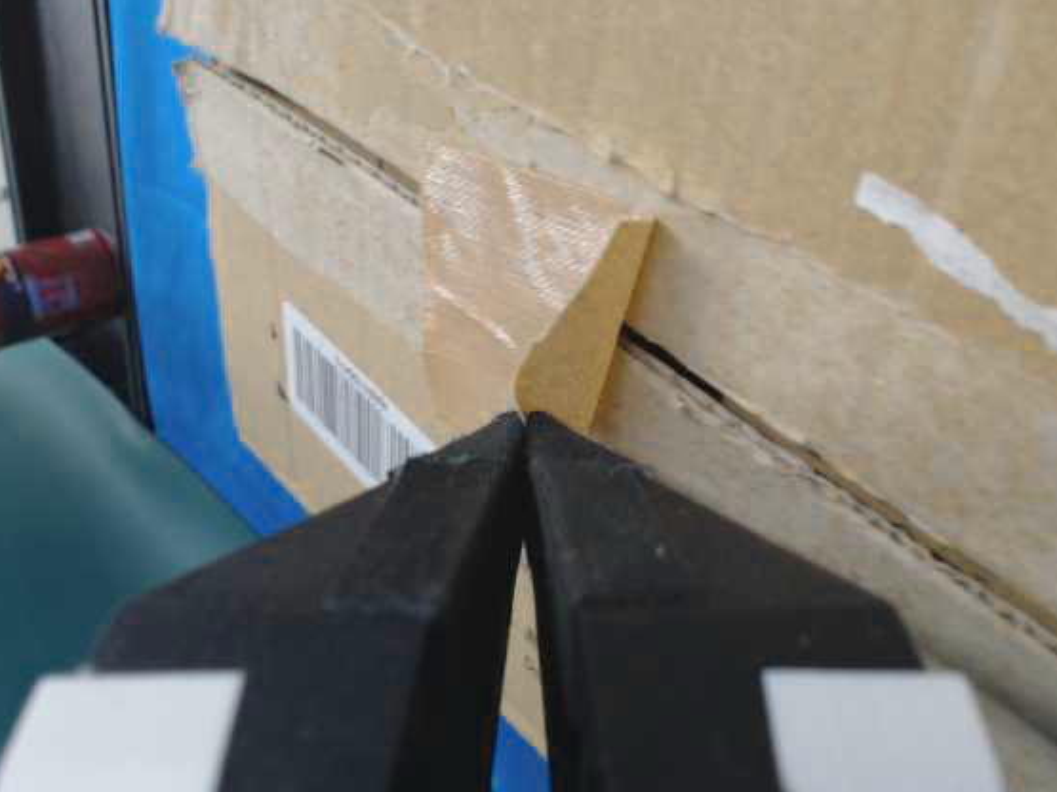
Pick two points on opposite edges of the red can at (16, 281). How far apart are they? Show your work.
Actual size ~ 4.4 cm
Edge pixels: (9, 250), (30, 337)
Size in the image = sqrt((30 - 9)**2 + (337 - 250)**2) = 89 px
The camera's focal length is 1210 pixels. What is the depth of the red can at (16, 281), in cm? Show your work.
Depth = focal length * actual size / size in the image = 1210 * 4.4 / 89 = 59.8 cm
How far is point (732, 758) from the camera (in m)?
0.07
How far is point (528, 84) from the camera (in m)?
0.16
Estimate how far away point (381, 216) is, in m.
0.20
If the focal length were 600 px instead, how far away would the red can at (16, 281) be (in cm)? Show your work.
Depth = focal length * actual size / size in the image = 600 * 4.4 / 89 = 29.7 cm
